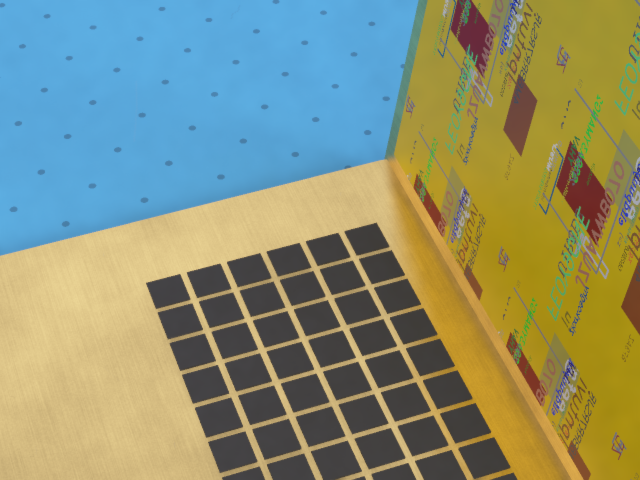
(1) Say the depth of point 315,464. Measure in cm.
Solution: 65.3 cm.
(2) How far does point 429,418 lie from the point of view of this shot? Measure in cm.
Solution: 66.8 cm.
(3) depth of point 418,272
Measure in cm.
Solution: 72.7 cm.
